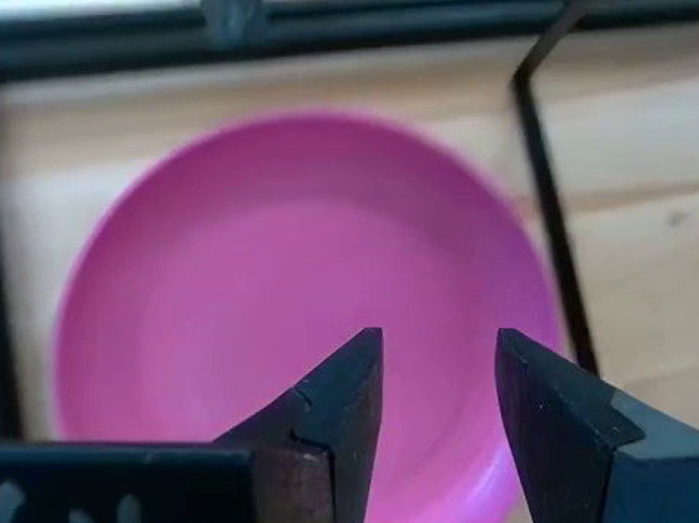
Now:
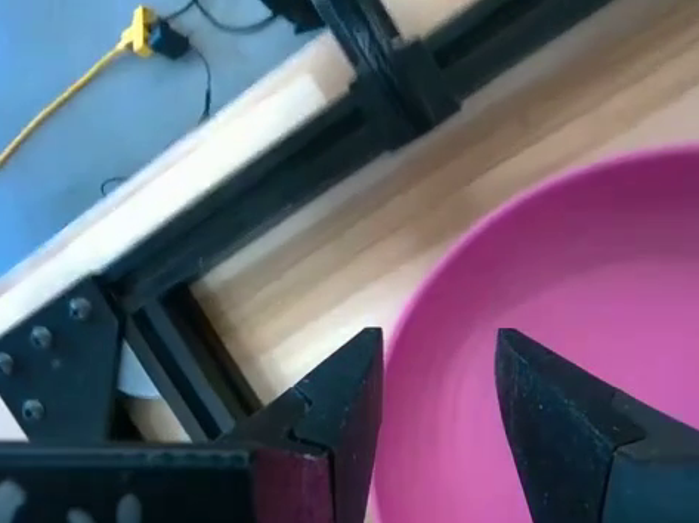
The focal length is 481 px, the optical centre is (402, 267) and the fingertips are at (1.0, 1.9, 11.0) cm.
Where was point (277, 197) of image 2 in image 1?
[106, 52]
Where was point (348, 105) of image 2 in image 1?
[195, 13]
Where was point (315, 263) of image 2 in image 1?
[119, 121]
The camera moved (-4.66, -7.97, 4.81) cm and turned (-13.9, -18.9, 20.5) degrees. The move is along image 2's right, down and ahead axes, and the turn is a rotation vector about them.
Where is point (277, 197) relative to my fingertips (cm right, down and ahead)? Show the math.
In image 1: (106, 52)
Lens distortion: small
With the camera's turn undone = (106, 52) rotated by (13.9, 18.9, -20.5) degrees = (201, 36)
Disparity in y = 36 − 197 = -161 px
Pixels from centre = 36 − 267 = -231 px
Depth = (focal length × move down − pixels from centre × move ahead) ÷ disparity = (481 × (-7.97) − (-231) × 4.81) ÷ (-161) = (-3833.57 − (-1111.11)) ÷ (-161) = -2722.46 ÷ (-161) = 16.9 cm
Right of the camera = (x − centre x) × depth ÷ focal length = (277 − 402) × 16.9 ÷ 481 = -4.4 cm
Down from the camera = (y − centre y) × depth ÷ focal length = (197 − 267) × 16.9 ÷ 481 = -2.5 cm
Offset = (right, down, depth) − fingertips = (-4.4, -2.5, 16.9) − (1.0, 1.9, 11.0) = (-5.4, -4.4, 5.9) cm
Between the fingers? no
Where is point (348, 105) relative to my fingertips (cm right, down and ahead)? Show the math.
In image 1: (195, 13)
Lens distortion: small
With the camera's turn undone = (195, 13) rotated by (13.9, 18.9, -20.5) degrees = (250, -46)
Disparity in y = -46 − 105 = -151 px
Pixels from centre = -46 − 267 = -313 px
Depth = (focal length × move down − pixels from centre × move ahead) ÷ disparity = (481 × (-7.97) − (-313) × 4.81) ÷ (-151) = (-3833.57 − (-1505.53)) ÷ (-151) = -2328.04 ÷ (-151) = 15.4 cm
Right of the camera = (x − centre x) × depth ÷ focal length = (348 − 402) × 15.4 ÷ 481 = -1.7 cm
Down from the camera = (y − centre y) × depth ÷ focal length = (105 − 267) × 15.4 ÷ 481 = -5.2 cm
Offset = (right, down, depth) − fingertips = (-1.7, -5.2, 15.4) − (1.0, 1.9, 11.0) = (-2.7, -7.1, 4.4) cm
Between the fingers? no
